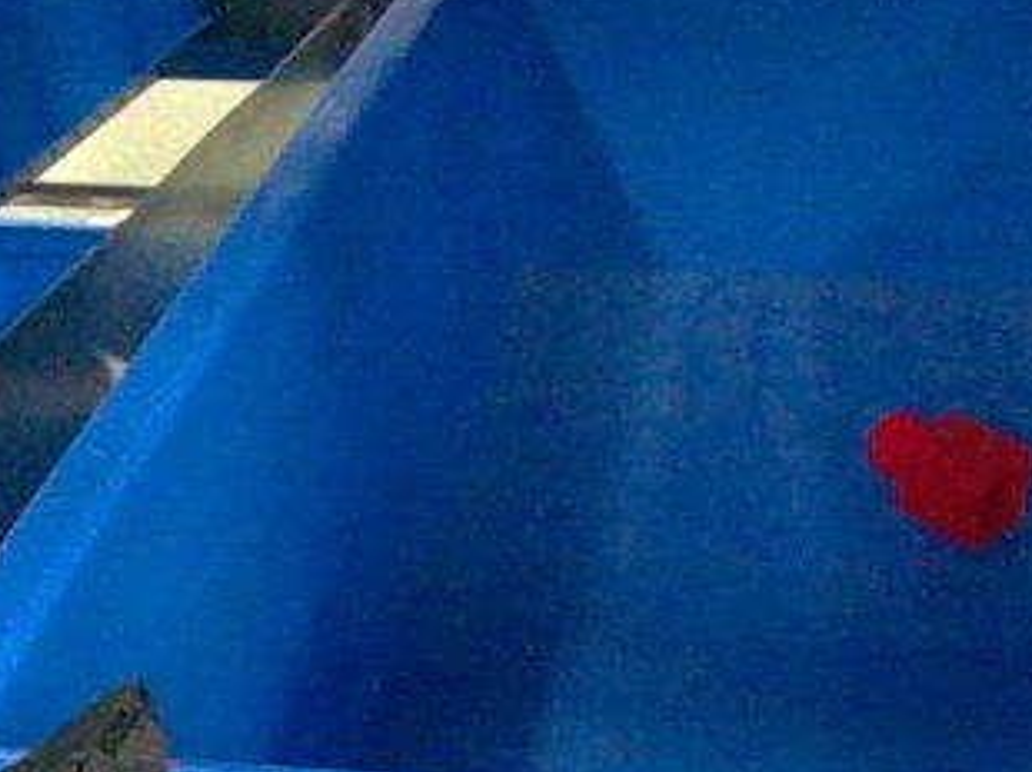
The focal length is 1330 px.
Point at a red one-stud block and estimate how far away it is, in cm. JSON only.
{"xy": [963, 474], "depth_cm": 48.1}
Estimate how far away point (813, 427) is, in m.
0.56
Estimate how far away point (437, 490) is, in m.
0.51
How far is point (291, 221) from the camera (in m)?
0.35
